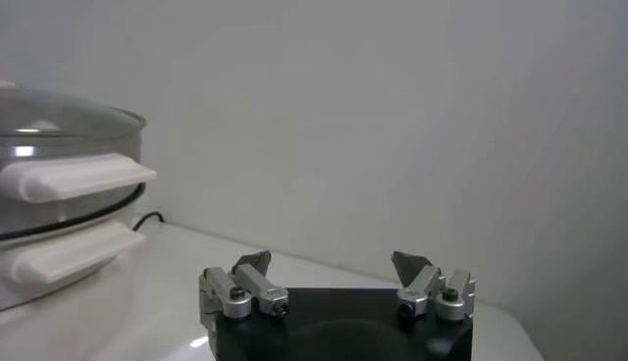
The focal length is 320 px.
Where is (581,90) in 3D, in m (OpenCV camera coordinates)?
(0.348, -0.120, 0.420)

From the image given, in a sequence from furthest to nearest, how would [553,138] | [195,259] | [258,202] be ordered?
1. [258,202]
2. [195,259]
3. [553,138]

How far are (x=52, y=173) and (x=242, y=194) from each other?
0.367 meters

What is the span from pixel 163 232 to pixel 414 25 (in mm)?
536

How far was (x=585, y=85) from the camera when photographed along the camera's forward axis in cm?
41.8

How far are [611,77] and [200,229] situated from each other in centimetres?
66.6

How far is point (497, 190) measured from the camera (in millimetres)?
469

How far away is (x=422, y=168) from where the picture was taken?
0.488 m

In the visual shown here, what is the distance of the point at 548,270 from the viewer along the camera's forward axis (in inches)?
18.71

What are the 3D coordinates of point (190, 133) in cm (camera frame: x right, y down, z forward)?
(-22.7, -8.6, 57.3)

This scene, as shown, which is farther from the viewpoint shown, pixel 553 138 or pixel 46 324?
pixel 553 138

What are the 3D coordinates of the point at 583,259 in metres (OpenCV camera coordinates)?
(0.385, 0.112, 0.461)

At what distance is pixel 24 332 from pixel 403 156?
1.500 feet

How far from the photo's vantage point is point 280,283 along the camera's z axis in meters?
0.485

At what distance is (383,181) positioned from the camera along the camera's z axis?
1.663ft

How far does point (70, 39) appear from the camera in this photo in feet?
1.953

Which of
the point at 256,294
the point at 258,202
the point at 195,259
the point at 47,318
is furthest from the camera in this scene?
the point at 258,202

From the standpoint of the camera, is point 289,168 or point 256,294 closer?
point 256,294

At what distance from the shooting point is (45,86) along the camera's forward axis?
624mm

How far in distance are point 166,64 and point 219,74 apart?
0.104 meters

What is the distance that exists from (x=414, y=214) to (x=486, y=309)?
0.185 m

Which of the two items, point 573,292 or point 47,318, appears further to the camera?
point 573,292

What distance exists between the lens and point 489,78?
443mm
